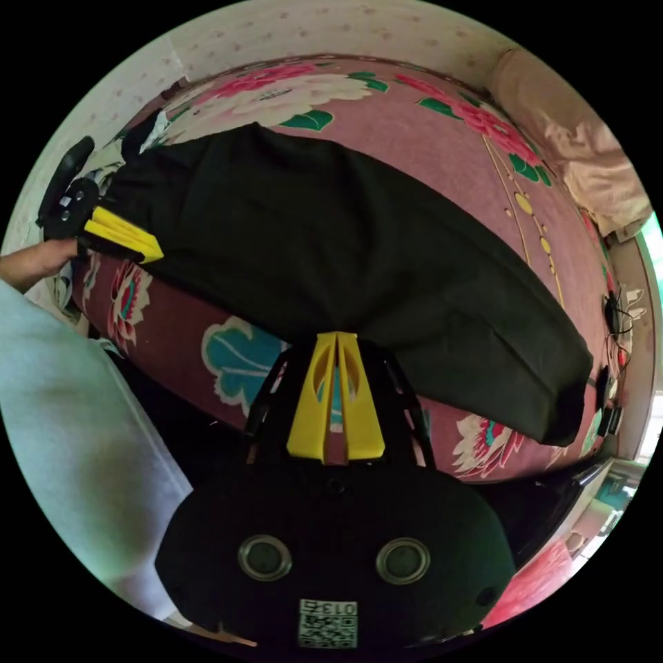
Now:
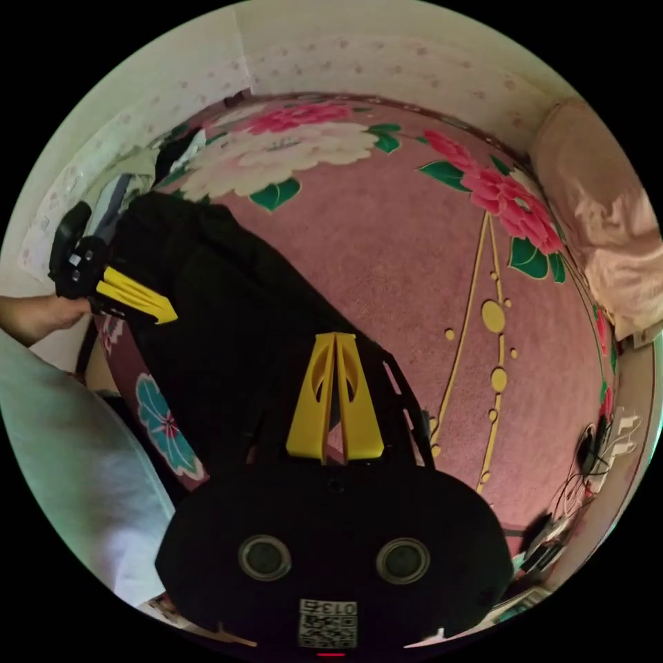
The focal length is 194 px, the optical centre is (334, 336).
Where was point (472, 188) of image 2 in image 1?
[462, 117]
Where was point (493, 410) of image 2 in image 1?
[551, 266]
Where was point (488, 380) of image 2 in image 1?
[539, 244]
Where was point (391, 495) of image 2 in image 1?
on the gripper
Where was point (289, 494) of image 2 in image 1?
on the gripper
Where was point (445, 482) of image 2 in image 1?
on the gripper
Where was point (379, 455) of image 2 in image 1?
on the gripper
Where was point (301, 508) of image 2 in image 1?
on the gripper
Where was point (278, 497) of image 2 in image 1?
on the gripper
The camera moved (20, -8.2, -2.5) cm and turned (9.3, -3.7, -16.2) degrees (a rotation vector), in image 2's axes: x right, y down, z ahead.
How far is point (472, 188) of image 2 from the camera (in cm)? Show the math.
Match in image 1: (462, 117)
Lens distortion: too large to triangulate
Depth ≈ 34.5 cm
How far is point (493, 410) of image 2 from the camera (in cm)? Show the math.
Match in image 1: (551, 266)
Lens distortion: too large to triangulate
Depth ≈ 20.6 cm
